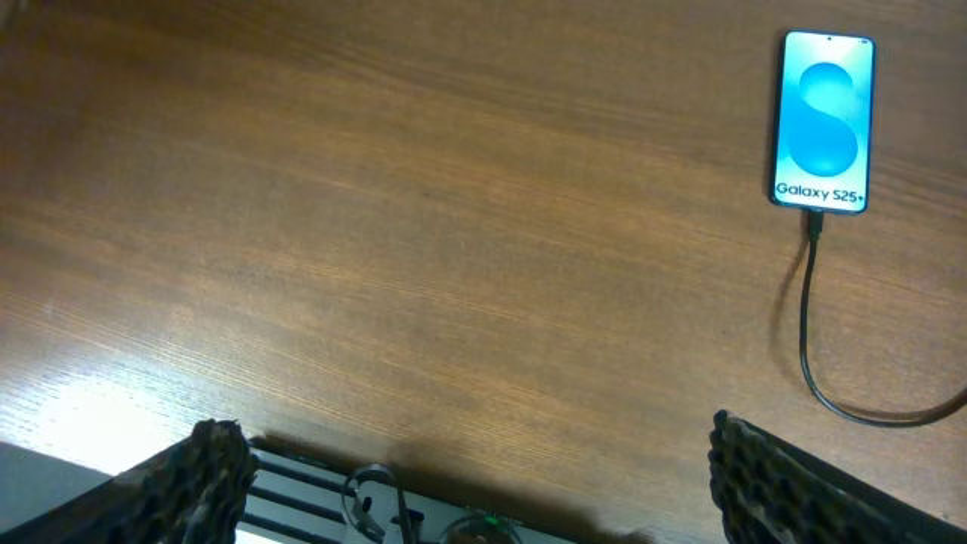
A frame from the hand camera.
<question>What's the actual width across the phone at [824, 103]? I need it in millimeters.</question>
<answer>76</answer>
